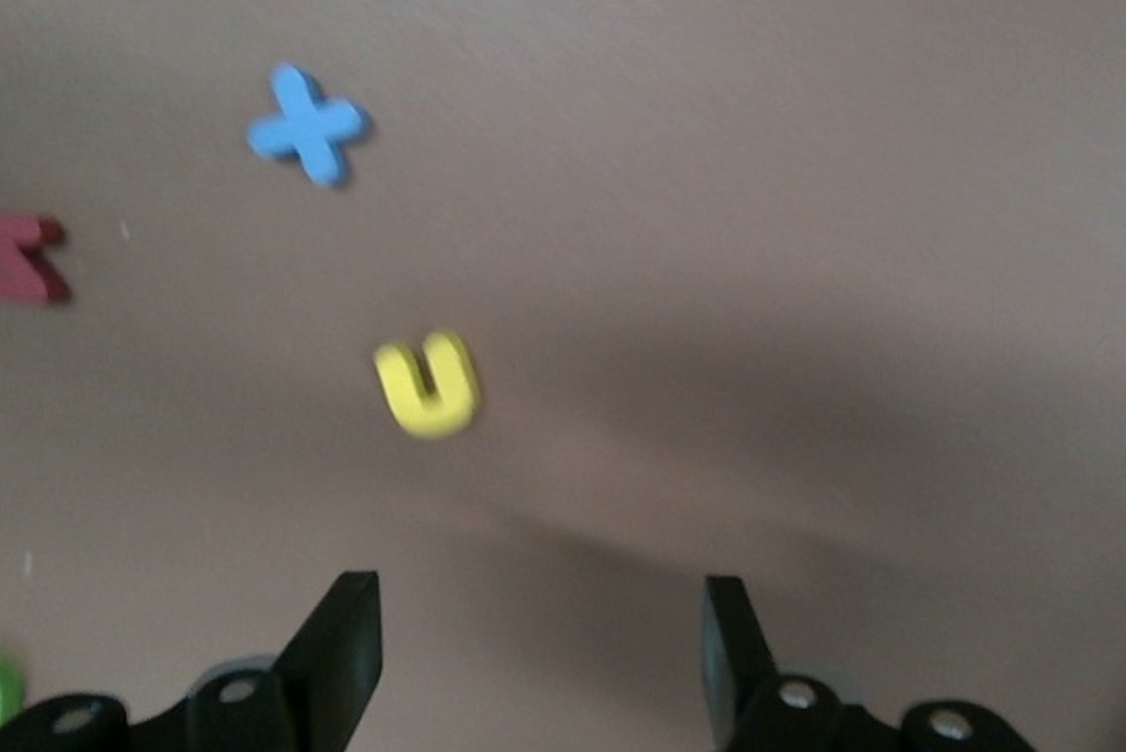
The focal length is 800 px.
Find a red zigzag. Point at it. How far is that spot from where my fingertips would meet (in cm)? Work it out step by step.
Where the fingertips would meet: at (546, 614), depth ≈ 16.4 cm
Red zigzag: at (19, 262), depth ≈ 21.5 cm
Ahead = object depth − fingertip depth = 21.5 − 16.4 = 5.1 cm
Right of the fingertips ≈ -14.7 cm
Down from the fingertips ≈ -7.6 cm
Straight-line distance = √(ahead² + right² + down²) = √(5.1² + (-14.7)² + (-7.6)²) = 17.3 cm
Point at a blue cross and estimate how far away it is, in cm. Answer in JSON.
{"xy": [309, 127], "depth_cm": 20.5}
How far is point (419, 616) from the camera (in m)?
0.24
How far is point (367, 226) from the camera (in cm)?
21.8
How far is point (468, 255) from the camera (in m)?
0.22
